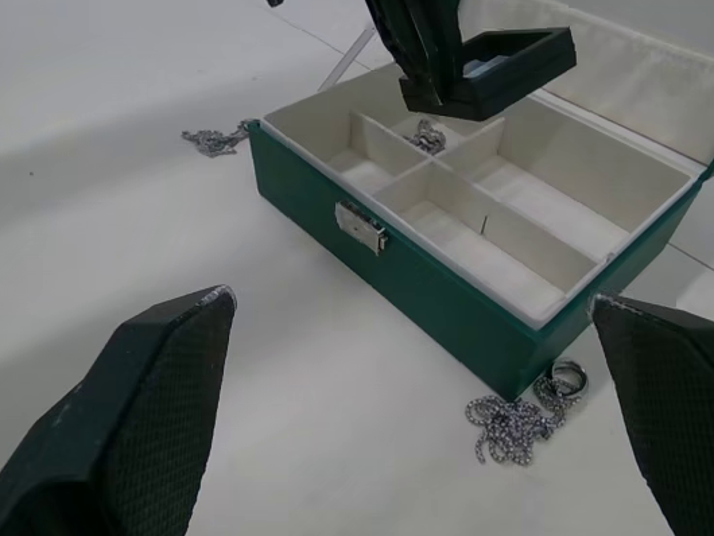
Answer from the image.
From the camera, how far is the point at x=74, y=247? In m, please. About 0.339 m.
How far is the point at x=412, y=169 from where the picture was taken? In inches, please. Roughly 13.2 in from the viewpoint.
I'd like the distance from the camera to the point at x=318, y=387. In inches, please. Maybe 10.7 in.
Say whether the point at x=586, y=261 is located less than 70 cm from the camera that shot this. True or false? true
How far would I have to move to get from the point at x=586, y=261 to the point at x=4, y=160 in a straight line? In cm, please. It comes to 41.5 cm.
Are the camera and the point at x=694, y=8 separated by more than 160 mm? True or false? true
